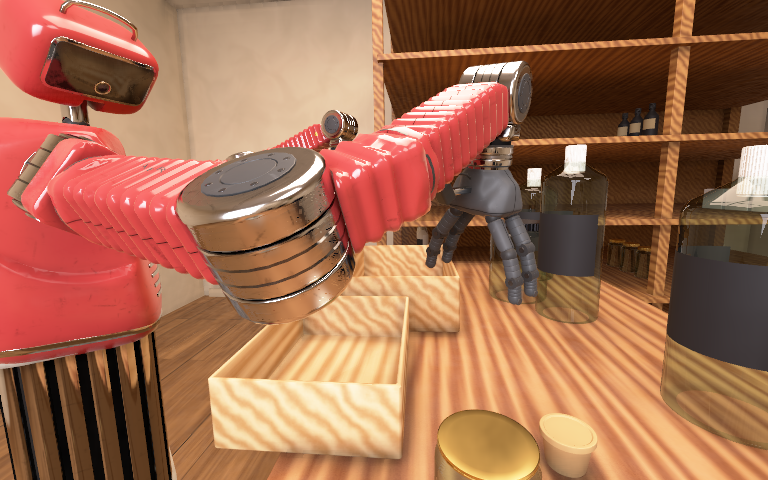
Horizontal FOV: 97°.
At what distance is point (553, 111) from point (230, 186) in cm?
321.6

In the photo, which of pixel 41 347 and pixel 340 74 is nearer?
pixel 41 347

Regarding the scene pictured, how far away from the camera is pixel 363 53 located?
338.4 cm

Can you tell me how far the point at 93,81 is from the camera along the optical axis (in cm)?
54.0

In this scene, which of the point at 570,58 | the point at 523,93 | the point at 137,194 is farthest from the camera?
the point at 570,58

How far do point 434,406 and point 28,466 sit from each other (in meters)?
0.645

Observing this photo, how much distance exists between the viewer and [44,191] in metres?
0.330

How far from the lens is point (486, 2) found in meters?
2.042

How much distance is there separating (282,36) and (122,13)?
131.5cm

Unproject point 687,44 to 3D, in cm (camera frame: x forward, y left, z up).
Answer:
(152.3, -135.9, 87.5)

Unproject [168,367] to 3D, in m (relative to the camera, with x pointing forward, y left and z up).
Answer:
(2.331, 1.477, -0.874)

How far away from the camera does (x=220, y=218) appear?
0.592 feet

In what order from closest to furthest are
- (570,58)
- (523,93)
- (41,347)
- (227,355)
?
1. (523,93)
2. (41,347)
3. (570,58)
4. (227,355)

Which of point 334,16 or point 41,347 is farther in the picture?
point 334,16

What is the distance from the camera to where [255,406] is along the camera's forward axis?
1.711ft

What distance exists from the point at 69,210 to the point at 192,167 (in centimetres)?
15.8

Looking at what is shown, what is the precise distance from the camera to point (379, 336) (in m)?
0.922

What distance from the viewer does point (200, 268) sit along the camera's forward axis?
24.9cm

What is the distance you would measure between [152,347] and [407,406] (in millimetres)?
477

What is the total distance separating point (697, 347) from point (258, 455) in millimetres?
1667

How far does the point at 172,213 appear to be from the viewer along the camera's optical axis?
224 mm

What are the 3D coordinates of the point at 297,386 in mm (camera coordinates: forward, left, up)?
(509, 129, -219)

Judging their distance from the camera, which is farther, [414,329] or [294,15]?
[294,15]
